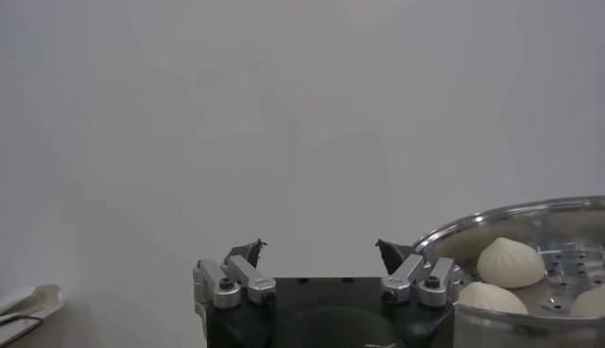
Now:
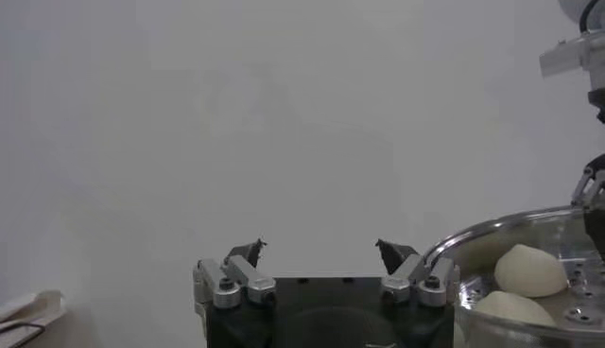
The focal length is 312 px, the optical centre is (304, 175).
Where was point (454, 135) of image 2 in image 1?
[443, 132]
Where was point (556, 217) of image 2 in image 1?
[534, 211]
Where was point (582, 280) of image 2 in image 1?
[559, 271]
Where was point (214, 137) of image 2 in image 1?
[207, 134]
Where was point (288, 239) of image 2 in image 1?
[281, 234]
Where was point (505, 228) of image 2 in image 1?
[488, 222]
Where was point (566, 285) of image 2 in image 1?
[544, 275]
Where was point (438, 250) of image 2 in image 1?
[422, 244]
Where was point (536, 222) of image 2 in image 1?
[516, 216]
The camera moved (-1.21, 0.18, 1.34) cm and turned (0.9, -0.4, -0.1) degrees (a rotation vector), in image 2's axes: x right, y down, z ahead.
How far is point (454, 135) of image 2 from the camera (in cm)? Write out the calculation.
In image 1: (443, 132)
Lens distortion: small
With the camera's turn undone = (443, 132) rotated by (-0.9, 0.4, 0.1) degrees = (445, 137)
Parallax in x = 445 - 454 = -9 px, too small to triangulate
Depth: about 62.9 cm
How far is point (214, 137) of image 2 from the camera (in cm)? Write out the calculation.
In image 1: (207, 134)
Lens distortion: small
With the camera's turn undone = (207, 134) rotated by (-0.9, 0.4, 0.1) degrees = (210, 139)
Parallax in x = 210 - 214 = -4 px, too small to triangulate
Depth: about 60.8 cm
